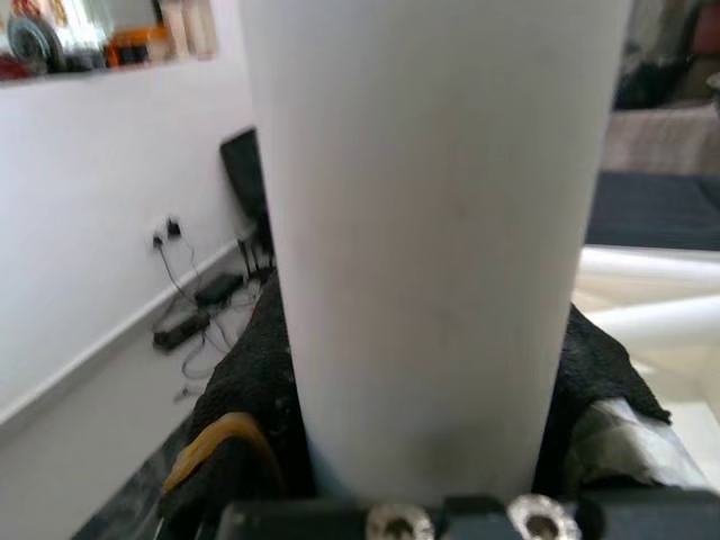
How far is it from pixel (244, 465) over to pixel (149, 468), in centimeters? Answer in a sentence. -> A straight line from pixel (244, 465) to pixel (149, 468) would be 24.8 centimeters long.
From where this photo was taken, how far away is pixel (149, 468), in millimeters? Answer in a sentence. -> Relative to the camera, pixel (149, 468) sits at a depth of 267 millimeters.
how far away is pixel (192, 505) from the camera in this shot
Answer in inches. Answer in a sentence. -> The camera is separated from pixel (192, 505) by 2.5 inches.
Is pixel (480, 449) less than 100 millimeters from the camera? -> Yep
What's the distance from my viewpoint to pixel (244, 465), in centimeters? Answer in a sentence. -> From the lens, pixel (244, 465) is about 6.3 centimeters away.
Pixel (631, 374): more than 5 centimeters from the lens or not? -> Yep
